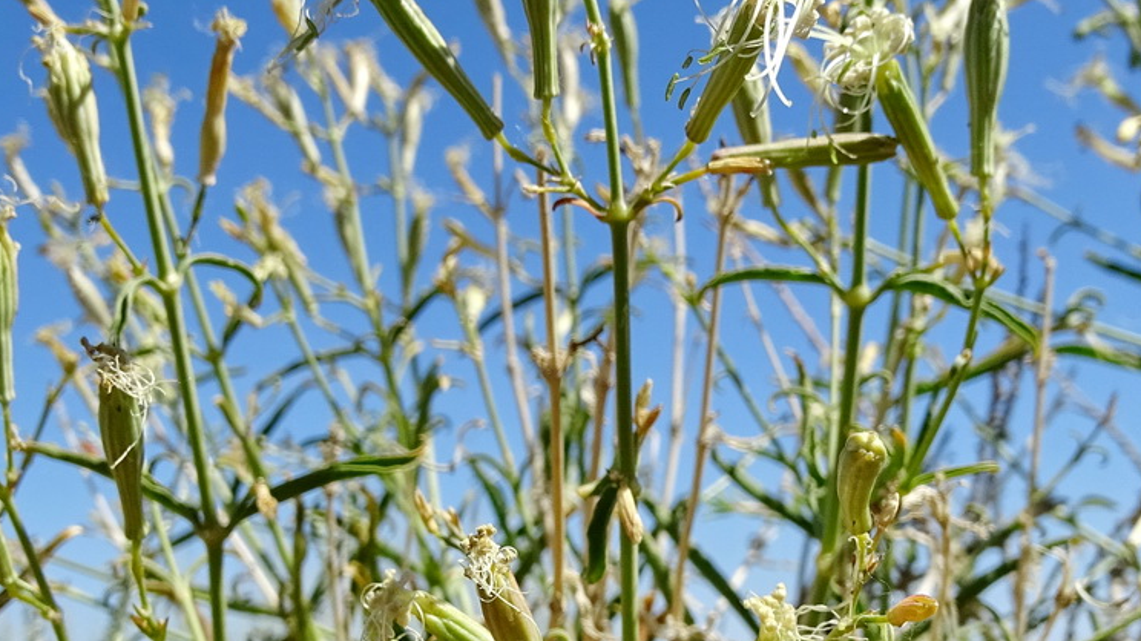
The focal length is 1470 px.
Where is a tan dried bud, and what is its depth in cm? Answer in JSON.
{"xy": [218, 95], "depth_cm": 16.8}
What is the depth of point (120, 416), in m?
0.136
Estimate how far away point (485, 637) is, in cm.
12.4
